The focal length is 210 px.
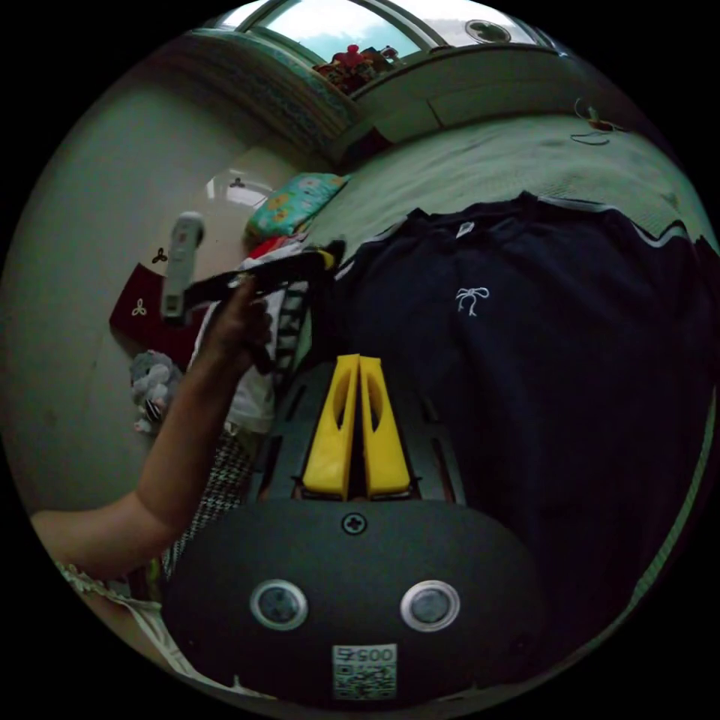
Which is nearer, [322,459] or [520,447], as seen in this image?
[322,459]

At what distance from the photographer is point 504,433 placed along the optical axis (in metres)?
0.143

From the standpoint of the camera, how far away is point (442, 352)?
20.7cm

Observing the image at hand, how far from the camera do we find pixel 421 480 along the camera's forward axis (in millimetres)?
61

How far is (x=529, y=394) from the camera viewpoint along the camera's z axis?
0.140 m

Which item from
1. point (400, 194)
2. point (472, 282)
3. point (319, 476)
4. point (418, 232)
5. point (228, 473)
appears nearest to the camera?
point (319, 476)

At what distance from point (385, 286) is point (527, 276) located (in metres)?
0.199

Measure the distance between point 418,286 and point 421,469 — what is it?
0.834 feet

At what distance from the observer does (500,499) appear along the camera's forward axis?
0.125m

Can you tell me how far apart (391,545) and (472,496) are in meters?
0.147

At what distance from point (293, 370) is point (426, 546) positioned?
380mm

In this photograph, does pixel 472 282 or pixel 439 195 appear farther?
pixel 439 195

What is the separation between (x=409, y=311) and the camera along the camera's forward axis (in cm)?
25.8

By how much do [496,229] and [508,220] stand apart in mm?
30

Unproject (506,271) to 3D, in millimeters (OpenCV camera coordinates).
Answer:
(161, -104, 189)

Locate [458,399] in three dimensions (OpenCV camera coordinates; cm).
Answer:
(8.9, 3.1, 18.2)

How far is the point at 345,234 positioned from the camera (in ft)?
1.752

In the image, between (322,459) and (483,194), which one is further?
(483,194)

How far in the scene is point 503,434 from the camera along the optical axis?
14.3cm

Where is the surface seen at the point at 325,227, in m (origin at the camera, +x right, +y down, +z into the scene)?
(-0.143, -0.535, 0.712)

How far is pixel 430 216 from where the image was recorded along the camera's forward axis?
315 millimetres

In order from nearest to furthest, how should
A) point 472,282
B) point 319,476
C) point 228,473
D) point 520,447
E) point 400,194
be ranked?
point 319,476, point 520,447, point 472,282, point 400,194, point 228,473

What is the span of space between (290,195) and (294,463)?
4.264ft
